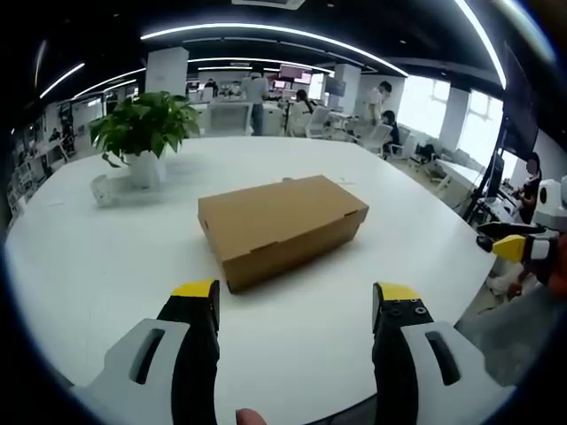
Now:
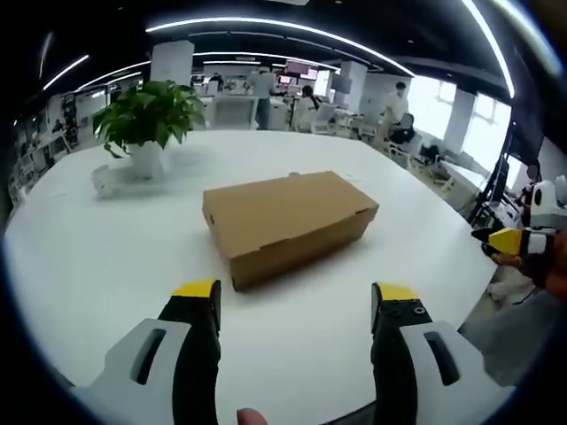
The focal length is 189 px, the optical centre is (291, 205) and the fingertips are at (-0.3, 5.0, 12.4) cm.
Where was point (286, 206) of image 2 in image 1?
[277, 211]
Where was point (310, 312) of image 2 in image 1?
[304, 312]
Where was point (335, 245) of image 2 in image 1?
[327, 247]
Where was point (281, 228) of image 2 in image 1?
[272, 232]
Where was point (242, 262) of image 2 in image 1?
[234, 266]
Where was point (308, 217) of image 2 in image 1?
[298, 221]
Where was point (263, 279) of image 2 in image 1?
[258, 281]
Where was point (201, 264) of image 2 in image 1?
[197, 267]
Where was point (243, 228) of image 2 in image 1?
[235, 233]
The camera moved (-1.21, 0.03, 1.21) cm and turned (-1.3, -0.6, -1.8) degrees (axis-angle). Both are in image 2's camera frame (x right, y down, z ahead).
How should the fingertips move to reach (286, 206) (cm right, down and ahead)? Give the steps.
Match in image 1: (277, 211)
Lens distortion: small
Corrected for the turn = (277, 211) rotated by (1.3, 0.6, 1.8) degrees = (279, 206)
Shift in x = 279 - 286 = -7 px, too small to triangulate
Depth ≈ 30.0 cm
Right of the camera = (x - centre x) · depth / focal length = (286 - 291) · 30.0 / 189 = -0.8 cm
Down from the camera = (y - centre y) · depth / focal length = (206 - 205) · 30.0 / 189 = 0.2 cm
Offset = (right, down, depth) - fingertips = (-0.8, 0.2, 30.0) - (-0.3, 5.0, 12.4) = (-0.5, -4.8, 17.6) cm
Between the fingers? no
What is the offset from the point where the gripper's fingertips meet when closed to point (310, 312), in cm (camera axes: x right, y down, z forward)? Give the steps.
Match in image 1: (304, 312)
Lens distortion: too large to triangulate
Depth ≈ 24.6 cm
Right of the camera ≈ 2.8 cm
Down from the camera ≈ 15.9 cm
Offset = (right, down, depth) - fingertips = (2.8, 15.9, 24.6) - (-0.3, 5.0, 12.4) = (3.1, 10.9, 12.2) cm
Between the fingers? no
